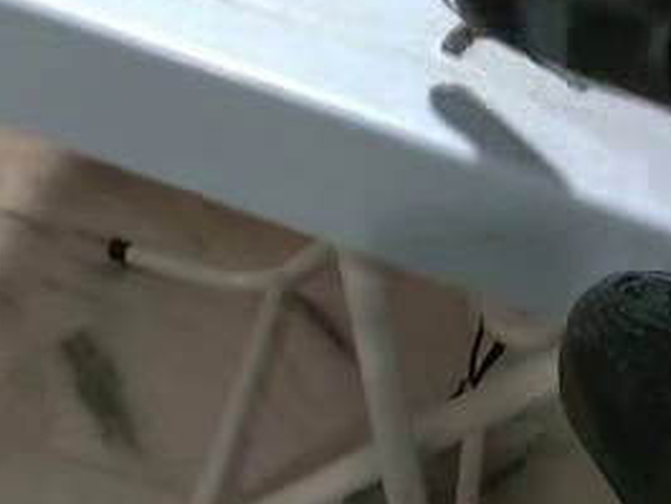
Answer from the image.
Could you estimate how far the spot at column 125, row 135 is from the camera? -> Around 10.4 inches.
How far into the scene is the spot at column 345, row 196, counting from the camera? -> Around 10.3 inches.
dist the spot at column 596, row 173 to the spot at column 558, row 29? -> Around 1.7 inches.
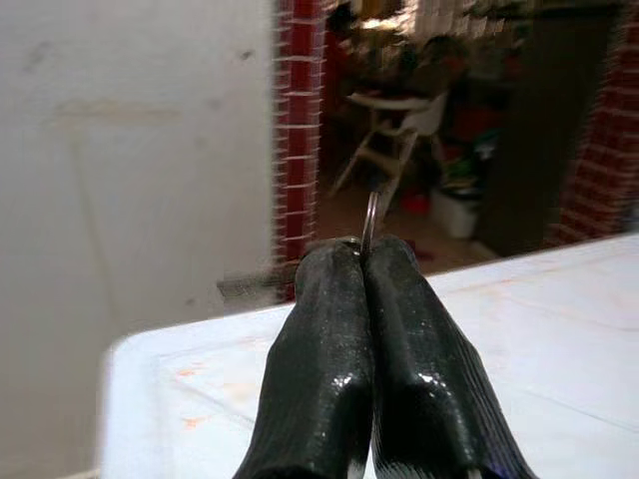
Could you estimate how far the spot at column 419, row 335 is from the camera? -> Around 2.5 inches.
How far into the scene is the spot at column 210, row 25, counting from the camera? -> Around 23.1 inches.
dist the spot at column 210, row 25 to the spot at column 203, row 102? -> Around 4.3 inches.
